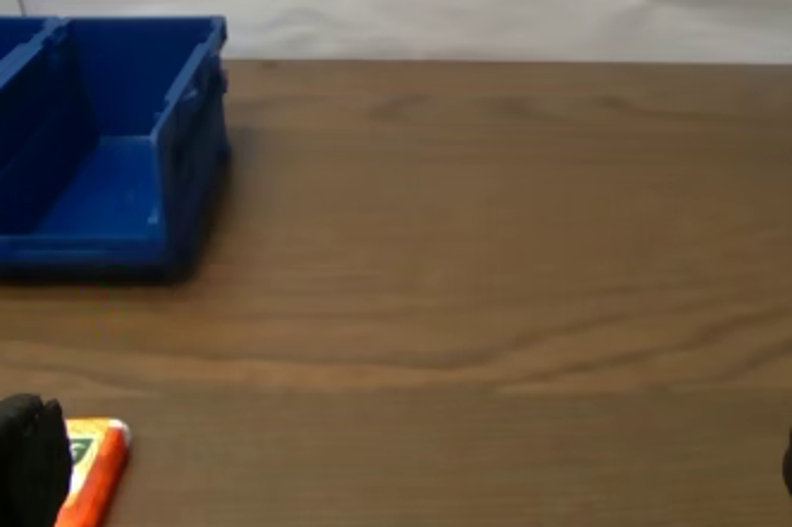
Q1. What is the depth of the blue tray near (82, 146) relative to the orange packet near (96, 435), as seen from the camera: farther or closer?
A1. farther

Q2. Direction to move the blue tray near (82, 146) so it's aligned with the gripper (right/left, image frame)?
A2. right

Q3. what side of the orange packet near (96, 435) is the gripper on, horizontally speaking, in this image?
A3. right

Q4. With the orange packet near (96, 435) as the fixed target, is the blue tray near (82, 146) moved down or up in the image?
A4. down

